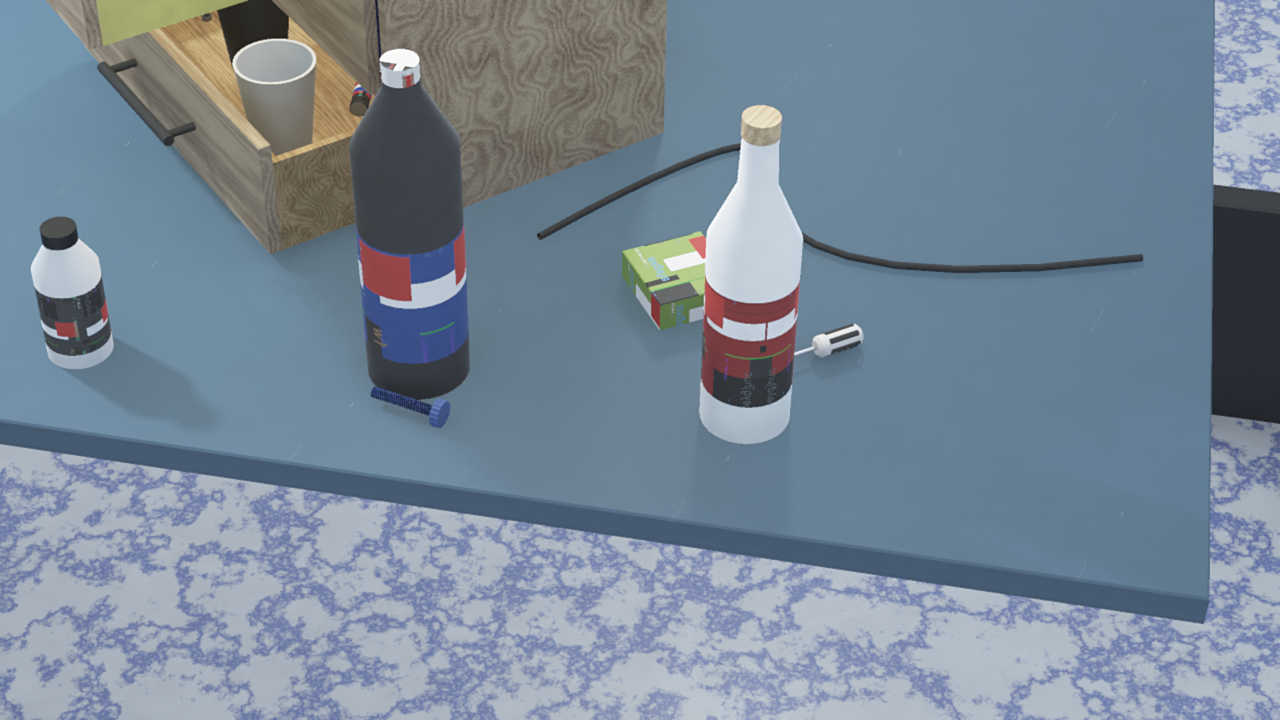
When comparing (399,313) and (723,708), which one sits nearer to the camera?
(399,313)

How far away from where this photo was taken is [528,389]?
1.944 meters

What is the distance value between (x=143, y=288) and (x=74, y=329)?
0.124 metres

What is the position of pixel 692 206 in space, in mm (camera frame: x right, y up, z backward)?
(49, 144, -2147)

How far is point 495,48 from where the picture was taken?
205.3 centimetres

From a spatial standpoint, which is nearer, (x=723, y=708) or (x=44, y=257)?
(x=44, y=257)

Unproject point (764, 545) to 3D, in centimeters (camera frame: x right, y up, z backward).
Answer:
(9.9, -14.8, -182.3)

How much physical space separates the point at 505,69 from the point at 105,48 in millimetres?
449

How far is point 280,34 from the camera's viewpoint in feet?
7.392

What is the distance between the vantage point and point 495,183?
2.146 meters

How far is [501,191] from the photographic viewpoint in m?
2.157

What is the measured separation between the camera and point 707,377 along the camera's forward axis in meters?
1.874

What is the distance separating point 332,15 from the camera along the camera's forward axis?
202.9 centimetres

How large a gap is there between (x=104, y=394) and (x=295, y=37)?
0.548m

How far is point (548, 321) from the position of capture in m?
2.014

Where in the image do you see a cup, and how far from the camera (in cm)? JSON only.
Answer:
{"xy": [278, 91], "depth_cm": 209.5}

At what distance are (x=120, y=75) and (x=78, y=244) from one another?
394 mm

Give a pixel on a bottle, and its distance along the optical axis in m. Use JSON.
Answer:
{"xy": [751, 295], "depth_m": 1.793}

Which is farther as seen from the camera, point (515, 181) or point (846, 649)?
point (846, 649)
